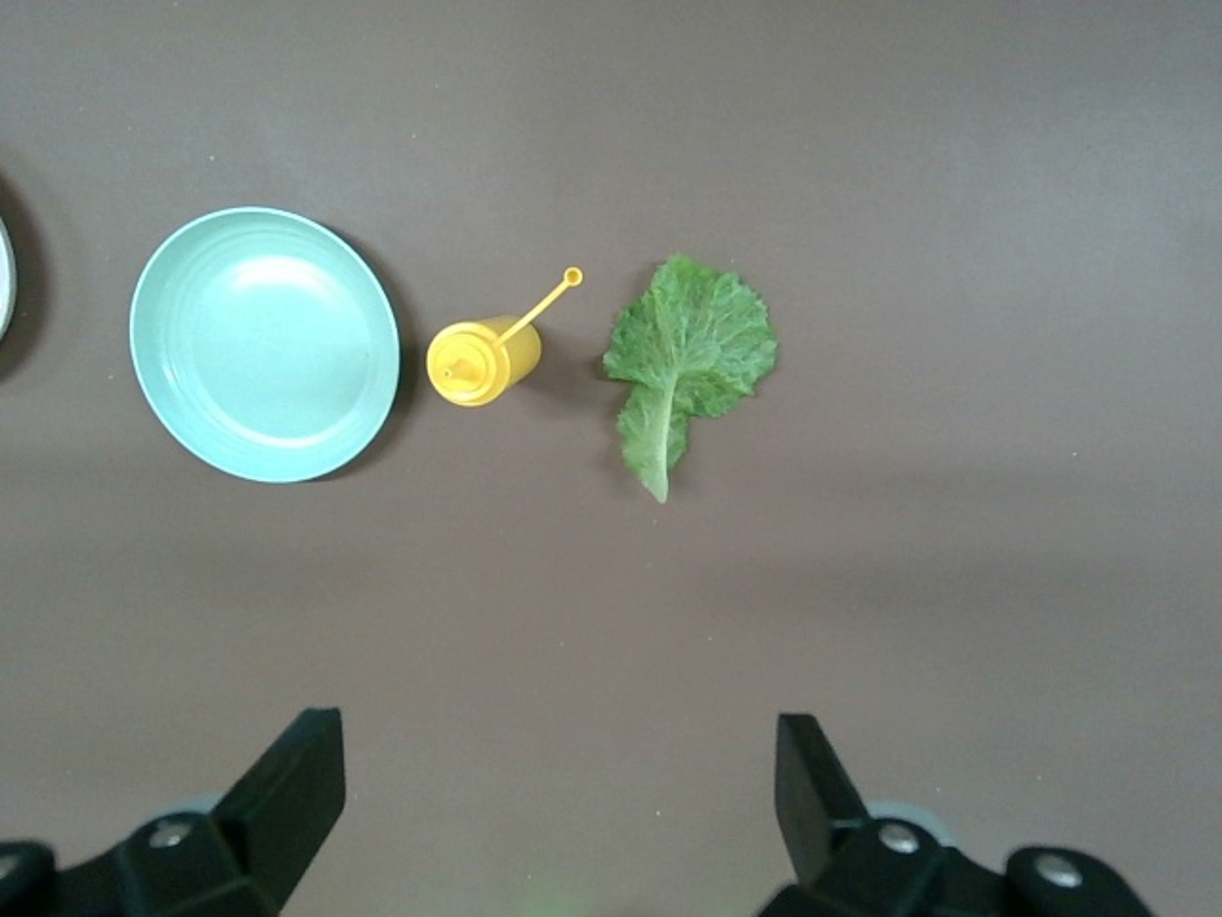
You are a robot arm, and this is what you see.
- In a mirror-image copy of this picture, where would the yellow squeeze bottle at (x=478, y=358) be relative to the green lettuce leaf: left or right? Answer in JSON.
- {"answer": "right"}
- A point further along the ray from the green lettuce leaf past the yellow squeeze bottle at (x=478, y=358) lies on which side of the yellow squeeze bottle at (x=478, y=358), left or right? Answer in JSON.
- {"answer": "left"}
